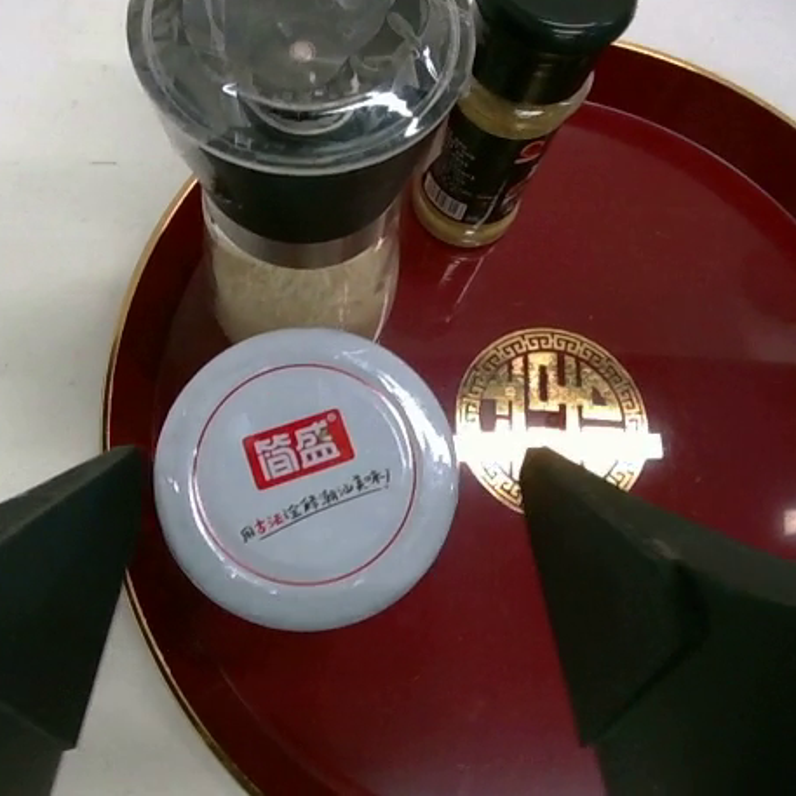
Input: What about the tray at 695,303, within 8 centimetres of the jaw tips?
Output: no
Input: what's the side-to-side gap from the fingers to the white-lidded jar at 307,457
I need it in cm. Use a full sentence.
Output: To line the gripper up with the white-lidded jar at 307,457, it needs to move 0.4 centimetres to the left.
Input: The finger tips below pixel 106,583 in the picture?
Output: No.
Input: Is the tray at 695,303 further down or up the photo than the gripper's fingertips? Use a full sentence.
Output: The tray at 695,303 is further up in the photo.
